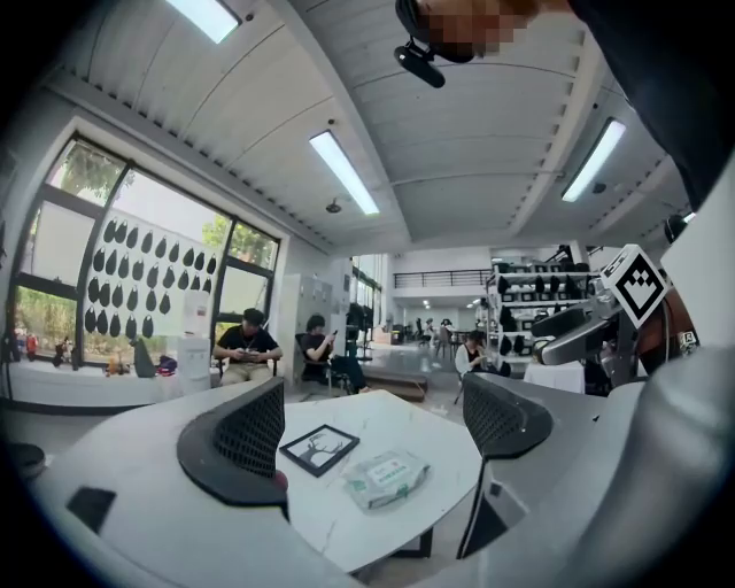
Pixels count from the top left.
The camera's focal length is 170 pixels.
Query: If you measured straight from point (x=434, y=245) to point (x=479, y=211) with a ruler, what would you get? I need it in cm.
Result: I'd say 104.1 cm.
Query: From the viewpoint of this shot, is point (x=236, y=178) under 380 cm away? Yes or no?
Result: Yes.
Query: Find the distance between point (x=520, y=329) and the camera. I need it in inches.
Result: The camera is 82.6 in from point (x=520, y=329).
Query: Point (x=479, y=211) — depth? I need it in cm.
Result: It's roughly 241.2 cm from the lens.
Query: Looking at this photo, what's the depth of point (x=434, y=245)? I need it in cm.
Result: Approximately 322.9 cm.
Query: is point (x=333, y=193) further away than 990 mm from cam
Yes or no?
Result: Yes.
